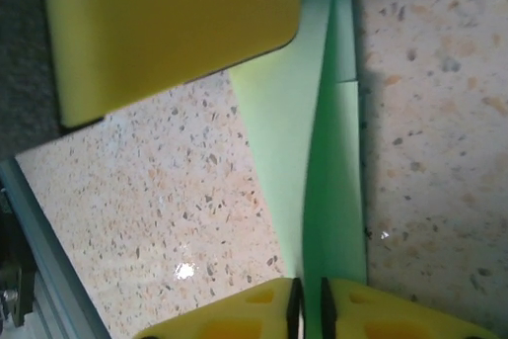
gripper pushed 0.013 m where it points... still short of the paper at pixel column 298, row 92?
Yes

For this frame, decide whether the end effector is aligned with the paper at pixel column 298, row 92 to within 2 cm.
No

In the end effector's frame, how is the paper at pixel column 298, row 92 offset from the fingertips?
0.003 m to the left, 0.041 m up, 0.031 m forward

